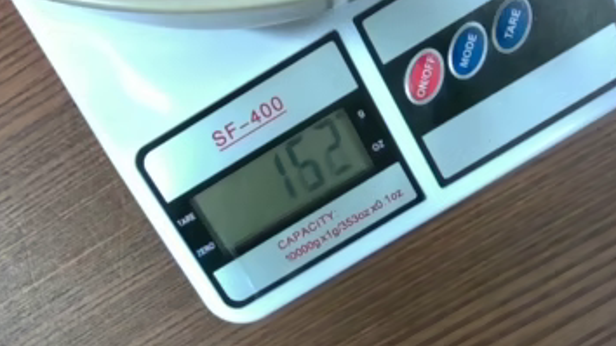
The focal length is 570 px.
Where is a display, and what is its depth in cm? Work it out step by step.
Position in the image: (270, 192)
Edges: (210, 229), (357, 136)
Apparent size = √((357 − 210)² + (229 − 136)²) = 174 px
Physical size ≈ 5.1 cm
Distance = focal length × physical size ÷ apparent size = 570 × 5.1 ÷ 174 = 16.7 cm
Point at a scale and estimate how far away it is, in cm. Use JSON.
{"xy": [301, 134], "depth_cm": 16.2}
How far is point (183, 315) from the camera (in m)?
0.188
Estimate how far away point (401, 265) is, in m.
0.187
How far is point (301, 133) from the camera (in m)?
0.162
